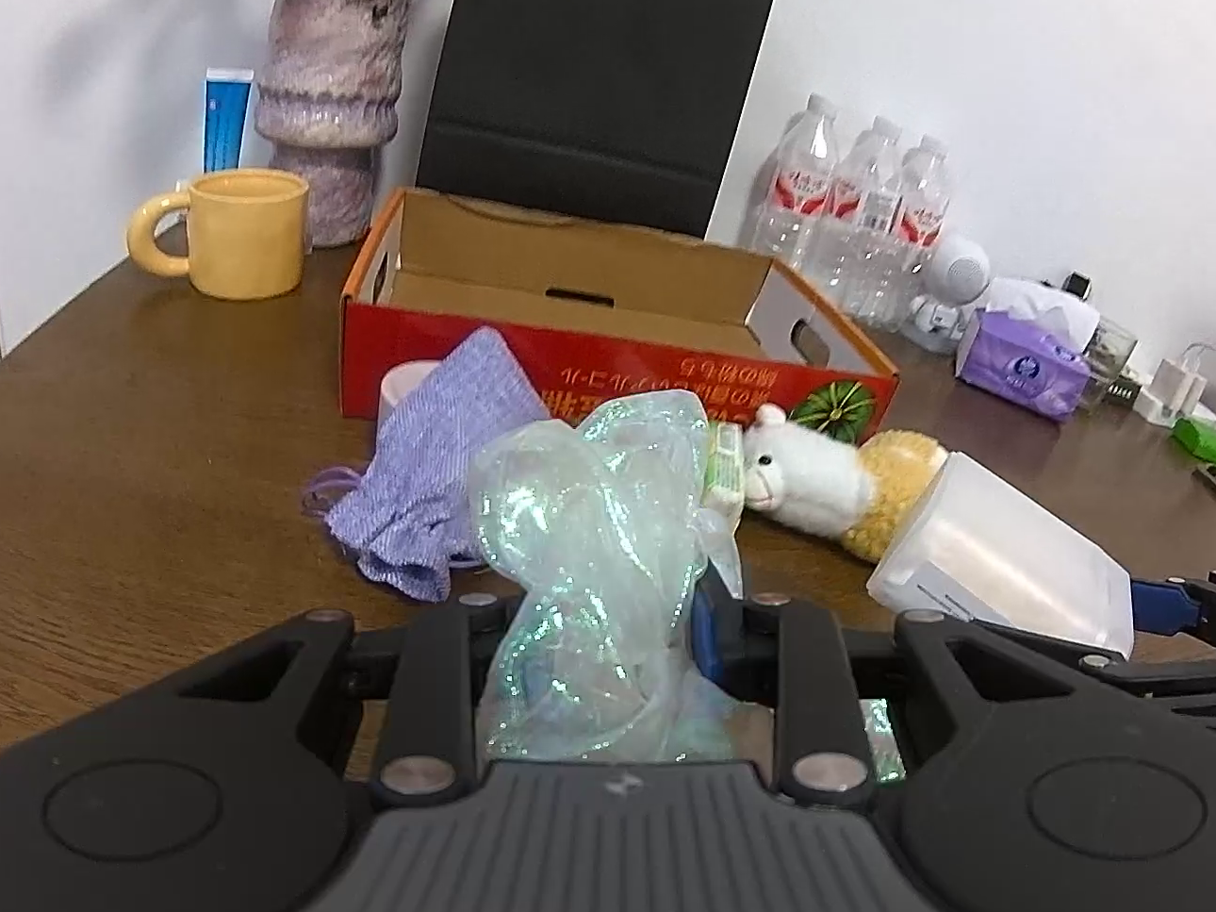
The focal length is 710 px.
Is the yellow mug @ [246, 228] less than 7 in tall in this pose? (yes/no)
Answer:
Yes
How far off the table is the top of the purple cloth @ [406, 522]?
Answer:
2.6 in
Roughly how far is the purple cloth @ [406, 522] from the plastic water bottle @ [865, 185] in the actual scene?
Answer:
23.7 in
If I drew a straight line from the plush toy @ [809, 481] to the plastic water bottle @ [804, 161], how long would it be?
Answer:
16.7 in
